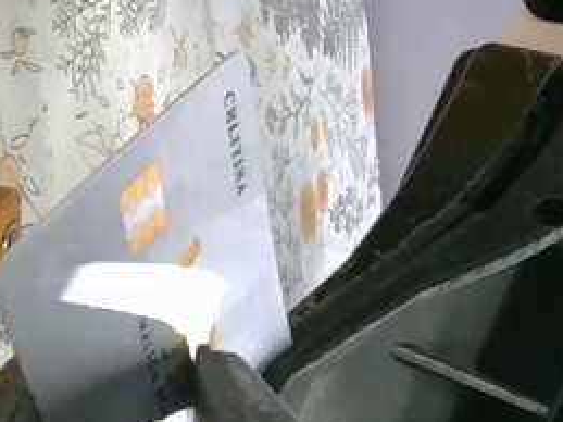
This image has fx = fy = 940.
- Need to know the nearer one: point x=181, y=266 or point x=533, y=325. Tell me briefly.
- Of point x=181, y=266 and point x=533, y=325, the shallower in depth is point x=181, y=266.
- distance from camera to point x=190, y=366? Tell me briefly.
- The range from the camera to point x=190, y=366 is 14.5 cm.
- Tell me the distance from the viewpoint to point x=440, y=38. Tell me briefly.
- Point x=440, y=38 lies at roughly 80.3 cm from the camera.
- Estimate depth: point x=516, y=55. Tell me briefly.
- The z-distance from the camera to point x=516, y=55 is 23.4 cm.
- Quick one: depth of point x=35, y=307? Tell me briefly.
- The camera sees point x=35, y=307 at a depth of 10.9 cm.
